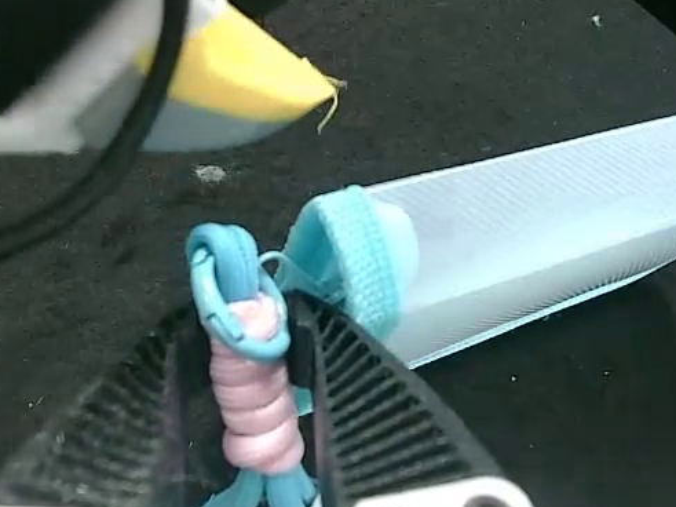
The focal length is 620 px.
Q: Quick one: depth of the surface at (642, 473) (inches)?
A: 9.9 in
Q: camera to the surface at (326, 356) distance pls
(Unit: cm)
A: 11.0 cm
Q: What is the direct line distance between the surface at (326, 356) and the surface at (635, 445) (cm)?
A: 19.8 cm
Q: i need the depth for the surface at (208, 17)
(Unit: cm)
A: 8.8 cm
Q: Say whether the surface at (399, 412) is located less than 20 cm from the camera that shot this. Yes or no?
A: Yes
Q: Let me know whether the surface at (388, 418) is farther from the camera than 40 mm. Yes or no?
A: Yes
